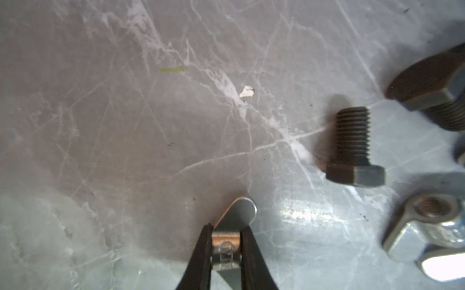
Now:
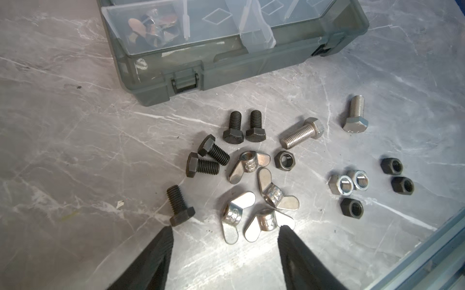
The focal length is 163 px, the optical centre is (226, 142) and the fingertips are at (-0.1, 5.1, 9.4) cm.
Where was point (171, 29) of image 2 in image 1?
out of view
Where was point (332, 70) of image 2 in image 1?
out of view
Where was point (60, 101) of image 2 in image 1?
out of view
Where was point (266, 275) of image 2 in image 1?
out of view
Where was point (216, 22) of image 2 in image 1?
out of view
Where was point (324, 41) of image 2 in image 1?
out of view
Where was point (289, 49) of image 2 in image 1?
out of view
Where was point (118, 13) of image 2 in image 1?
out of view
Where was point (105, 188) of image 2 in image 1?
[234, 51]
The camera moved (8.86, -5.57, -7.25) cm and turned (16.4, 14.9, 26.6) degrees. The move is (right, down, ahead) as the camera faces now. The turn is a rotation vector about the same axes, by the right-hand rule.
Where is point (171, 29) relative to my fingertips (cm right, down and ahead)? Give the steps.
Match in image 1: out of view, so can't triangulate
Depth ~ 17.7 cm
Right of the camera ~ -5.9 cm
Down from the camera ~ -11.5 cm
From the fingertips = (right, down, depth) - fingertips = (-5.9, -11.5, 17.7) - (-0.1, 5.1, 9.4) = (-5.8, -16.6, 8.3) cm
Between the fingers? no
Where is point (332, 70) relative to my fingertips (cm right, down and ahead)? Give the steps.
Match in image 1: out of view, so can't triangulate
Depth ~ 24.7 cm
Right of the camera ~ 16.0 cm
Down from the camera ~ -10.1 cm
From the fingertips = (right, down, depth) - fingertips = (16.0, -10.1, 24.7) - (-0.1, 5.1, 9.4) = (16.1, -15.2, 15.3) cm
Between the fingers? no
